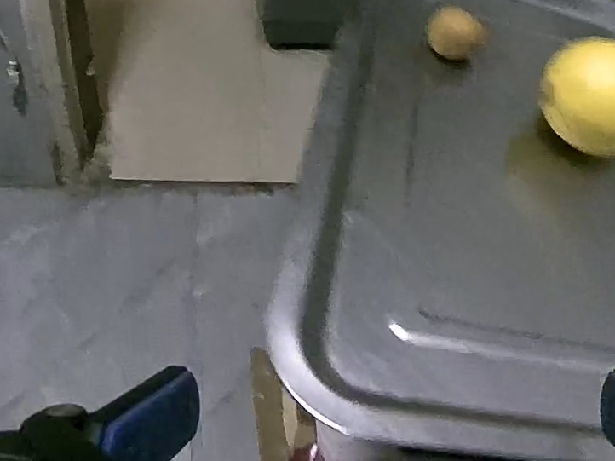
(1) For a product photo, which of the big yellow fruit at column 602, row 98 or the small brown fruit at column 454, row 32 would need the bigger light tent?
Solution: The big yellow fruit.
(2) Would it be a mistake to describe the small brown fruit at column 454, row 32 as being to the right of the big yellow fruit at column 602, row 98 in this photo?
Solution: Yes.
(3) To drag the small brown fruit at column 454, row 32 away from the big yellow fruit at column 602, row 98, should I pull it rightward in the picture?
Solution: No.
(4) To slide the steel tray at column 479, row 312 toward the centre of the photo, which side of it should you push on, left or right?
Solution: Right.
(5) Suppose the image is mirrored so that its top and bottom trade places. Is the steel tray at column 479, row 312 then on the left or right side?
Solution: Right.
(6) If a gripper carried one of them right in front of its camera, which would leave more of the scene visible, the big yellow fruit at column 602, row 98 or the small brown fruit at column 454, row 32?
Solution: The small brown fruit.
